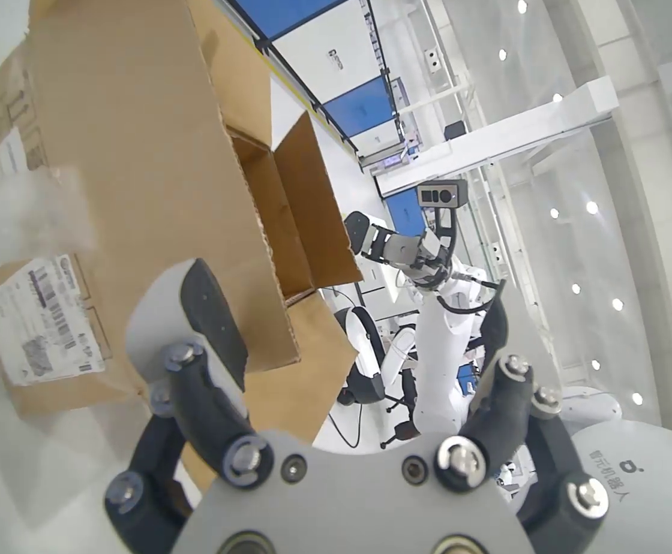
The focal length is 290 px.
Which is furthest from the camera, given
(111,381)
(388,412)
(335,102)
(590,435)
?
(335,102)

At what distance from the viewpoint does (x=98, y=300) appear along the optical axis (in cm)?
17.4

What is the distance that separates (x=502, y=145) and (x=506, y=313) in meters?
5.874

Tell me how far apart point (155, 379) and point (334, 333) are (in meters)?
0.360

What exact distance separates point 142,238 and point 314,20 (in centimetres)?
343.2

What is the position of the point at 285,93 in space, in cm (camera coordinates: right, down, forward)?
(-57.9, -207.8, 315.8)

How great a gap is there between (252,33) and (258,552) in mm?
3620

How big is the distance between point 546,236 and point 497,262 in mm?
1122

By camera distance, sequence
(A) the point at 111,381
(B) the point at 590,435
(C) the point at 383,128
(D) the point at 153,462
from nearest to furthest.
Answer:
(D) the point at 153,462 < (A) the point at 111,381 < (B) the point at 590,435 < (C) the point at 383,128

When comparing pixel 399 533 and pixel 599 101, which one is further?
pixel 599 101

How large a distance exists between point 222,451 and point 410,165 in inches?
260.52

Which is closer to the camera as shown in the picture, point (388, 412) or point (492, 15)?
point (388, 412)

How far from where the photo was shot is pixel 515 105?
16.496 ft

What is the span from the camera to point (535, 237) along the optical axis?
230.56 inches

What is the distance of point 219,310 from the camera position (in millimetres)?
107

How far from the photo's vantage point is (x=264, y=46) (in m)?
2.742

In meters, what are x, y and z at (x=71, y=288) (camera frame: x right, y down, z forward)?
(-0.166, 0.007, 0.181)

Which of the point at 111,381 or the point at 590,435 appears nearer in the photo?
the point at 111,381

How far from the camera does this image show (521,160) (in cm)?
563.5

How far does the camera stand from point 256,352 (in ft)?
0.472

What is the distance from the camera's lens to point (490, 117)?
524.1 cm

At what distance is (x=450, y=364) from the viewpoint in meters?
0.523

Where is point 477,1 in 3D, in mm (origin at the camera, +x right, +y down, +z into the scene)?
(2601, -5136, 4701)
